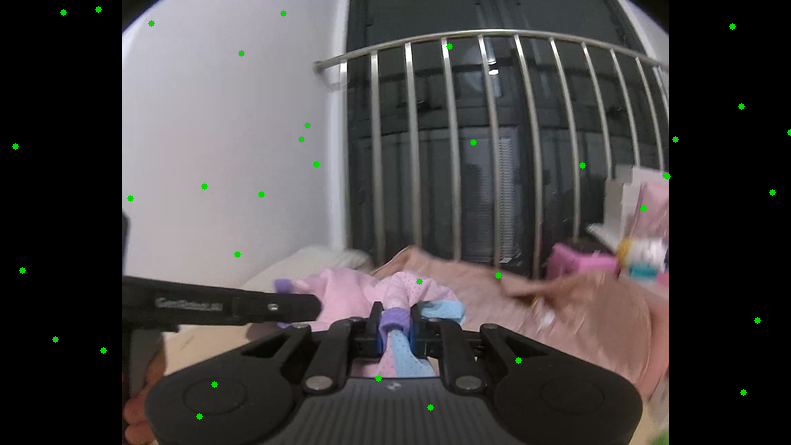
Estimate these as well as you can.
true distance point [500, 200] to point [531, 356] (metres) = 0.74
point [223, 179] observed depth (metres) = 0.54
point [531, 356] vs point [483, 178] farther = point [483, 178]
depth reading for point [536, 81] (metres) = 0.63
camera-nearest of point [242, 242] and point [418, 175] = point [242, 242]
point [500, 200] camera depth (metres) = 0.73
